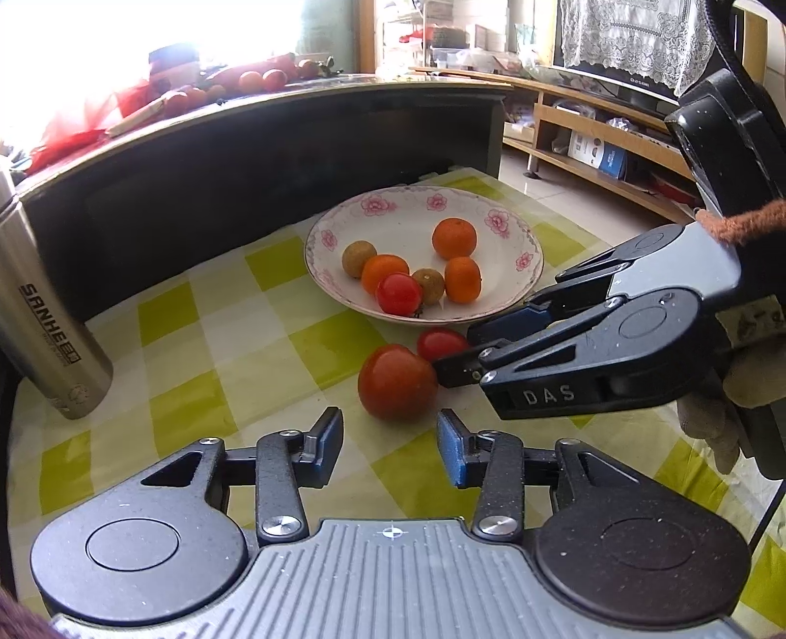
In the real scene, the brownish fruit at (430, 278) and the flowered white plate at (397, 218) are separated by 11.4 cm, point to point.
Along the camera's viewing axis, the smaller red tomato at (399, 296) is 23.0 cm out.
Measured across, the large tomato at (397, 382) comes to 4.2 cm.
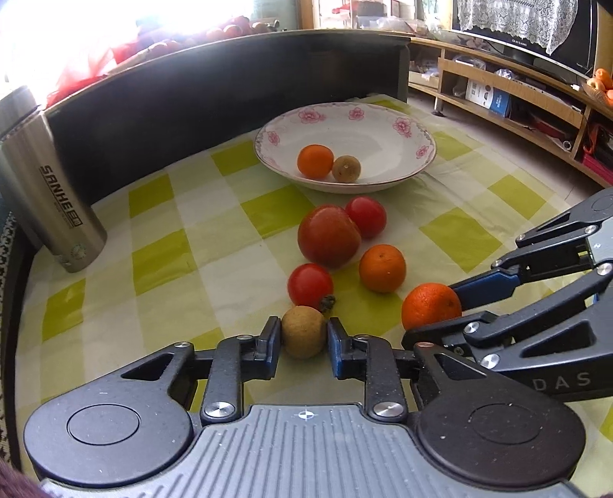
In the real scene, the orange at (382, 263) and the large tomato at (328, 237) are separated by 3.8 cm, point to point.
Along the camera's viewing axis, the large tomato at (328, 237) is 18.5 cm out.
Measured across, the orange at (382, 263) comes to 3.1 cm.
